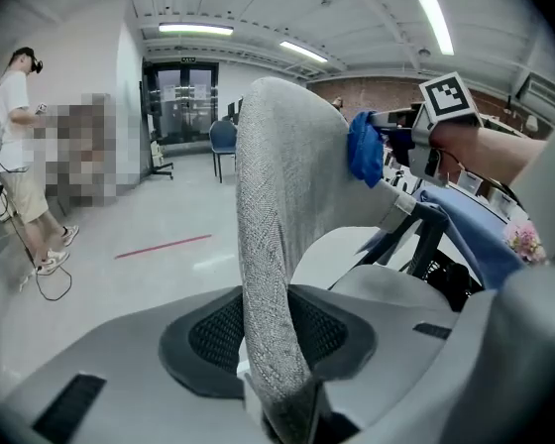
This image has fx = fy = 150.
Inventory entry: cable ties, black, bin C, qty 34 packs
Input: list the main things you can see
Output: Chairs, people, a fiducial marker cube, blue cloth, flowers, ceiling lights
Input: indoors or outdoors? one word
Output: Indoors
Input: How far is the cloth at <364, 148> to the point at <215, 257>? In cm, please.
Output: 94.2 cm.
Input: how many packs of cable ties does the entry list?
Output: 34 packs
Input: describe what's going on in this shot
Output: A wide-angle view of a bright indoor room, with a grey padded object filling the middle of the frame. On the right, an arm reaches in near a cube with a black and white marker, next to something bright blue. On the left, someone in a white t-shirt and beige shorts stands wearing a headset, beside a pixelated area.
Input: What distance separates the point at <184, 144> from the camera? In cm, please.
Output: 361.0 cm.
